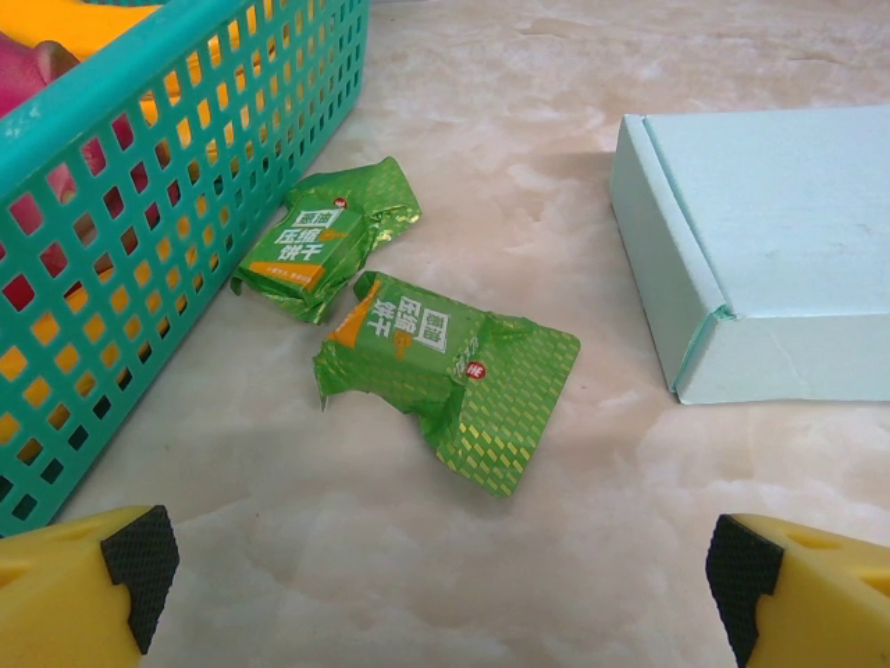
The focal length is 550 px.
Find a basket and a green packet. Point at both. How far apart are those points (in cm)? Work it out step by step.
Basket: pixel (230, 91), depth ≈ 16.9 cm
Green packet: pixel (480, 375), depth ≈ 17.2 cm
Gap in the image plane ≈ 11.8 cm
Depth gap = 17.2 - 16.9 = 0.3 cm
Straight-line distance = √(gap in the image plane² + depth gap²) = √(11.8² + 0.3²) = 11.8 cm
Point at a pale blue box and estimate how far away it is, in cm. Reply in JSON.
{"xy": [753, 216], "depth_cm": 16.8}
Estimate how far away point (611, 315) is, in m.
0.201
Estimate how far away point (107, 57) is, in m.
0.112
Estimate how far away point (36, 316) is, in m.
0.123
